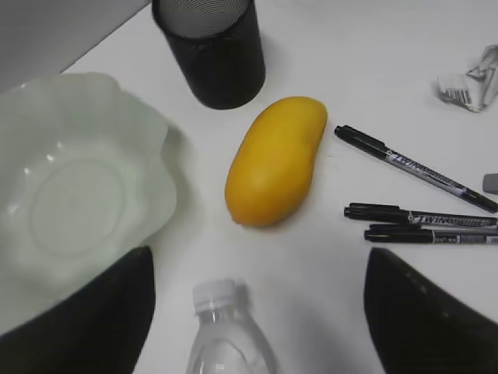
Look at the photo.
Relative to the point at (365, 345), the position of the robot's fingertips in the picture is higher.
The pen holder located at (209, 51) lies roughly 216 mm from the fingertips.
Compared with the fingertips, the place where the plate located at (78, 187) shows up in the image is higher.
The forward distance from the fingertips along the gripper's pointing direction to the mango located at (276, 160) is 169 mm.
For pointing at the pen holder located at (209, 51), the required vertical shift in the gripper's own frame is up.
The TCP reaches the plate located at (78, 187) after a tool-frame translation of 164 mm left, 66 mm down and 233 mm forward.
